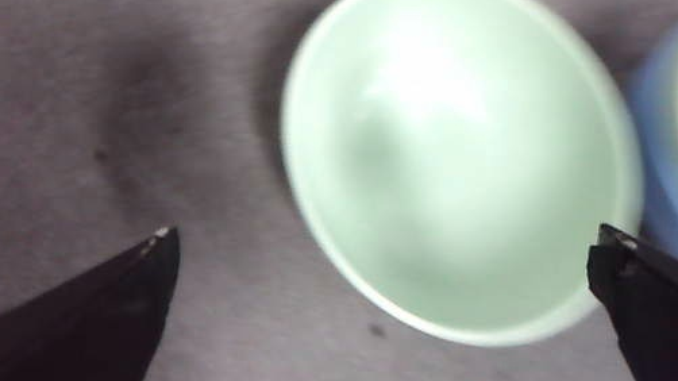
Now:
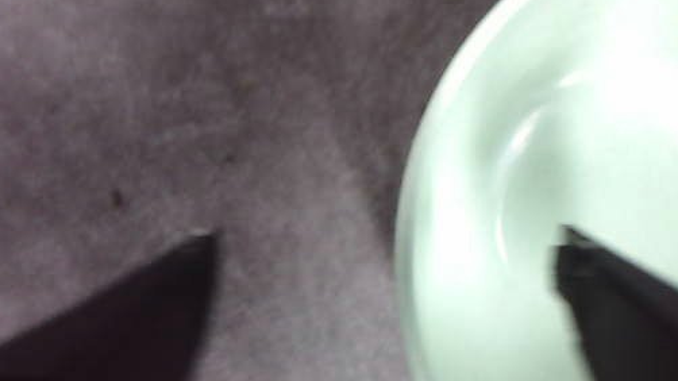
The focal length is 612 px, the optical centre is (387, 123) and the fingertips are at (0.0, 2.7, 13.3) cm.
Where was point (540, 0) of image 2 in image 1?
[351, 17]
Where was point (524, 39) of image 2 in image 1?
[348, 46]
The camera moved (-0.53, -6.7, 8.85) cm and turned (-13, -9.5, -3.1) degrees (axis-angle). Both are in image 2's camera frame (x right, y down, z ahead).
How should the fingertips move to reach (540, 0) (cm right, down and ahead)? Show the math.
In image 1: (351, 17)
Lens distortion: small
Corrected for the turn = (351, 17) rotated by (13, 9.5, 3.1) degrees = (464, -135)
Shift in y = -135 - 0 = -135 px
Pixels from centre = -135 - 123 = -258 px
Depth = (focal length * move down - pixels from centre * move ahead) / shift = (612 * (-6.7) - (-258) * 8.85) / (-135) = (-4100.4 - (-2283.3)) / (-135) = -1817.1 / (-135) = 13.5 cm
Right of the camera = (x - centre x) * depth / focal length = (540 - 387) * 13.5 / 612 = 3.4 cm
Down from the camera = (y - centre y) * depth / focal length = (0 - 123) * 13.5 / 612 = -2.7 cm
From the fingertips = (right, down, depth) - fingertips = (3.4, -2.7, 13.5) - (0.0, 2.7, 13.3) = (3.4, -5.4, 0.2) cm
Between the fingers? no
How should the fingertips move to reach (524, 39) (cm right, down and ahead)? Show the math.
In image 1: (348, 46)
Lens distortion: small
Corrected for the turn = (348, 46) rotated by (13, 9.5, 3.1) degrees = (459, -102)
Shift in y = -102 - 39 = -141 px
Pixels from centre = -102 - 123 = -225 px
Depth = (focal length * move down - pixels from centre * move ahead) / shift = (612 * (-6.7) - (-225) * 8.85) / (-141) = (-4100.4 - (-1991.25)) / (-141) = -2109.15 / (-141) = 15.0 cm
Right of the camera = (x - centre x) * depth / focal length = (524 - 387) * 15.0 / 612 = 3.4 cm
Down from the camera = (y - centre y) * depth / focal length = (39 - 123) * 15.0 / 612 = -2.1 cm
From the fingertips = (right, down, depth) - fingertips = (3.4, -2.1, 15.0) - (0.0, 2.7, 13.3) = (3.4, -4.8, 1.7) cm
Between the fingers? no
